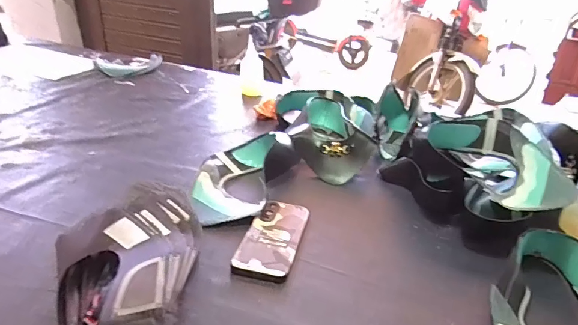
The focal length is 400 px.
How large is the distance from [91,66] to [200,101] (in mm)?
430

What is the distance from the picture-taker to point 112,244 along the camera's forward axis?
504mm

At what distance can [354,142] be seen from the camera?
77.2 cm

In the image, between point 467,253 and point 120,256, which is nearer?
point 120,256

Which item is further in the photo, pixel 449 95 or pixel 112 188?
pixel 449 95

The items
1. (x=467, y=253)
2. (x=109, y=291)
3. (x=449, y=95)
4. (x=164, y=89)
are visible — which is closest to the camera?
(x=109, y=291)

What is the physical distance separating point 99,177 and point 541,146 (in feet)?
2.555

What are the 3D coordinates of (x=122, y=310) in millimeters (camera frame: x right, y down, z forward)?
(-163, 145, 403)

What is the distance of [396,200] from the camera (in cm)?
71.4

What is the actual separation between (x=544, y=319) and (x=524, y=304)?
3.4 cm

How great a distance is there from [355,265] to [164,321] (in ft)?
0.862

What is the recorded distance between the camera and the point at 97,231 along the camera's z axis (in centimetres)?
52.6

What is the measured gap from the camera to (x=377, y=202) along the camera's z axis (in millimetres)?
703

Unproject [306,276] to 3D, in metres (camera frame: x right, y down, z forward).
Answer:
(0.024, 0.152, 0.527)

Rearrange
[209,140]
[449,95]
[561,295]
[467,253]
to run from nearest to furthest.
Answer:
[561,295]
[467,253]
[209,140]
[449,95]

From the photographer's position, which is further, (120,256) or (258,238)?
(258,238)

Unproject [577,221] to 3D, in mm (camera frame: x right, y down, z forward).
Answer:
(492, 100, 637)

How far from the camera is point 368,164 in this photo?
80.5cm

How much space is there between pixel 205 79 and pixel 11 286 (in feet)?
2.785

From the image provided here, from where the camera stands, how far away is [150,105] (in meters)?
1.048

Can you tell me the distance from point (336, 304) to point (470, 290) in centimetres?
19.5

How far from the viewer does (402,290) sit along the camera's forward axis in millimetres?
526

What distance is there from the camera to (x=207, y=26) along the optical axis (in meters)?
2.339
